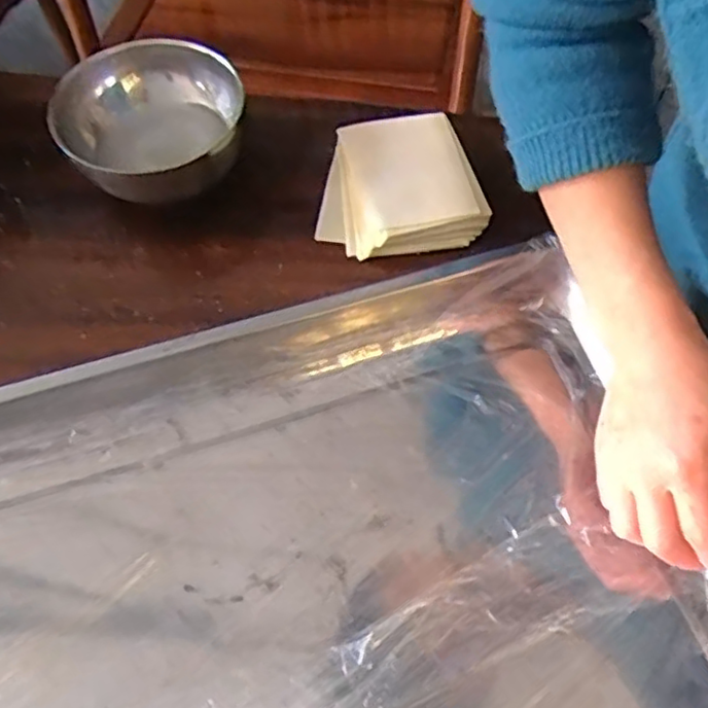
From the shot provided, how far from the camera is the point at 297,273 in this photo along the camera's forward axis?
49.9 cm

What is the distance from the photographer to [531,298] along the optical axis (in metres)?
0.457

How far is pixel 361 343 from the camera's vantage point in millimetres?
442

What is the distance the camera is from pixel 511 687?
0.351m

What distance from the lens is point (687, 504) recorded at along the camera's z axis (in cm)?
32.9

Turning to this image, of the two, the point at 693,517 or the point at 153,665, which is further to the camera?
the point at 153,665

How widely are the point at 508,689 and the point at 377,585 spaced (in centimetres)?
8.9

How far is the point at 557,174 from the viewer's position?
1.169ft

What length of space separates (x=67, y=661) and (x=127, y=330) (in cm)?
21.0

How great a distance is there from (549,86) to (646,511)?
0.751 feet

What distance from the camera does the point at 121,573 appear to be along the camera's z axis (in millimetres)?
395

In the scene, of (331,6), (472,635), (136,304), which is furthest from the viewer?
(331,6)

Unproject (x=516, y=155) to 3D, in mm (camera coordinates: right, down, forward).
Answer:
(94, -114, 378)

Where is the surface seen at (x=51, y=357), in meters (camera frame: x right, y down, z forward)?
(-0.202, 0.002, 0.463)

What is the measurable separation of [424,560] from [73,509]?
211 mm

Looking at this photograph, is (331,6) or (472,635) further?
(331,6)

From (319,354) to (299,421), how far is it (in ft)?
0.149

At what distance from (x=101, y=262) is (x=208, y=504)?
0.209m

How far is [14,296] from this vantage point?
50.0cm

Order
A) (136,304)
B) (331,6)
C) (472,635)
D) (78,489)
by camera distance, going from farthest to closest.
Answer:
(331,6) → (136,304) → (78,489) → (472,635)

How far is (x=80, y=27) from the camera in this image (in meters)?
1.126

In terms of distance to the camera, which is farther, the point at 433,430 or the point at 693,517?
the point at 433,430

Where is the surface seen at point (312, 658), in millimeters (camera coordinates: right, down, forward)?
(-22, 165, 367)
